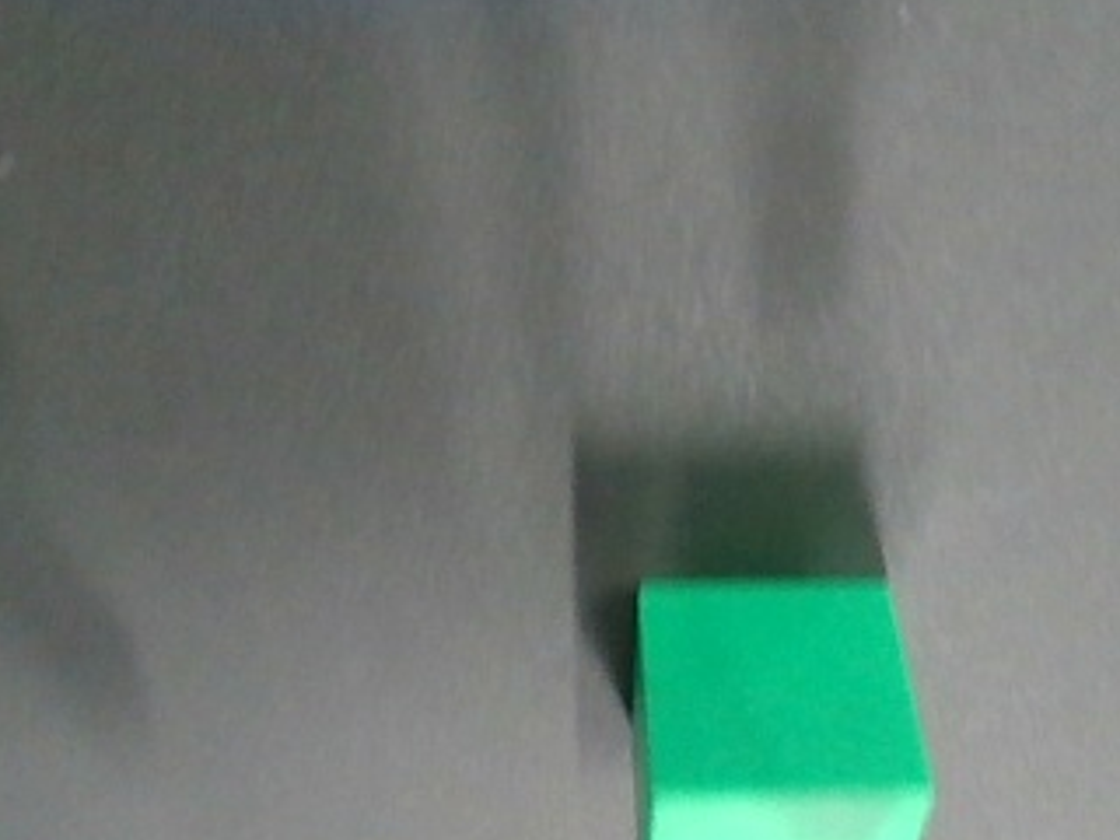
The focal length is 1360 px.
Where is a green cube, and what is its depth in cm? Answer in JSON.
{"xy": [782, 736], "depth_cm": 17.3}
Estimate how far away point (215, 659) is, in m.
0.196
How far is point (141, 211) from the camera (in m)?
0.142
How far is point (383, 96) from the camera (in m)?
0.135
